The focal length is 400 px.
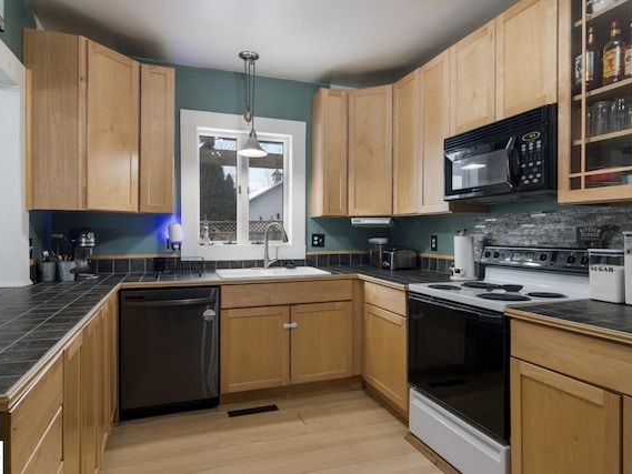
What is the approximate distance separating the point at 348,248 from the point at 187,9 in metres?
2.14

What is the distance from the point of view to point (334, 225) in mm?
3506

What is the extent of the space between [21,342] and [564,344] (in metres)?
1.70

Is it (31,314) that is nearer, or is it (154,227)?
(31,314)

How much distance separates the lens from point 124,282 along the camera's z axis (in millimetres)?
2445

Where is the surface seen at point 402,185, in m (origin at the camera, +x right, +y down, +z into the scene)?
(0.64, -0.38, 2.92)

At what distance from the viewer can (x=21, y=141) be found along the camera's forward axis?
216 cm

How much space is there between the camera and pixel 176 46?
9.10 ft

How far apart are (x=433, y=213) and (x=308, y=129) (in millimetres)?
1399

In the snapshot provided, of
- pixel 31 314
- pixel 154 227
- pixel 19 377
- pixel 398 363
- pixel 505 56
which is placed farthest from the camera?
pixel 154 227

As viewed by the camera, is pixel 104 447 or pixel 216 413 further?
pixel 216 413

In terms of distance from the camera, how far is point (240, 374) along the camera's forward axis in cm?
266

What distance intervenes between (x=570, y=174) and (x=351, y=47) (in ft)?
5.74

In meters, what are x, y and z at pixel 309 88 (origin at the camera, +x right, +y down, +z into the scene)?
(-0.06, -1.28, 3.42)

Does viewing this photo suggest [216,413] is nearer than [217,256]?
Yes

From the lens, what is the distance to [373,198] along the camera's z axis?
3.10m

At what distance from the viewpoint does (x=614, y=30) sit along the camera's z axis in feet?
5.11

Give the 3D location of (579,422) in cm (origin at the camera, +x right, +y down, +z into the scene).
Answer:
(88, 62, 132)

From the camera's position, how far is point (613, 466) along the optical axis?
1203 mm

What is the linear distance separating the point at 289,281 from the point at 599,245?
178cm

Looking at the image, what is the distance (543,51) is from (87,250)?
9.73 ft

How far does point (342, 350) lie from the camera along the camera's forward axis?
2878mm

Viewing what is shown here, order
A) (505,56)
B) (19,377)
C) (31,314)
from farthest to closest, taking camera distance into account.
(505,56) > (31,314) > (19,377)
